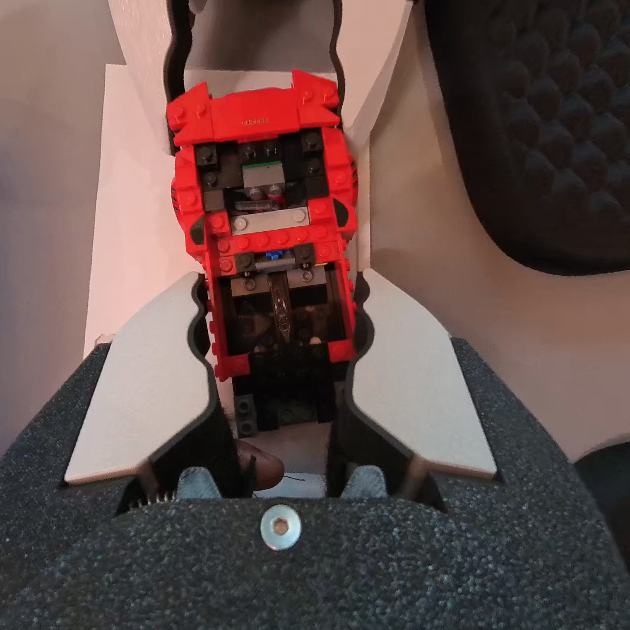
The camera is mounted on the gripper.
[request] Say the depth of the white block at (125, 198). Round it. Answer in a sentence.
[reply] That's 15cm.
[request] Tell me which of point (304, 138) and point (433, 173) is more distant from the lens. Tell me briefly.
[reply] Farther: point (433, 173)
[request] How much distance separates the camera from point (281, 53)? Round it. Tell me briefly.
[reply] Maybe 16cm.
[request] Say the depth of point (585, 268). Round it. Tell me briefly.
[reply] About 16cm from the camera.
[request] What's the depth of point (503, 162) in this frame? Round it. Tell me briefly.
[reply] Looks like 15cm.
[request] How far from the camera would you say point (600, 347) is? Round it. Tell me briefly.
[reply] 16cm.
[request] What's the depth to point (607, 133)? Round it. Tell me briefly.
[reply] Roughly 15cm.
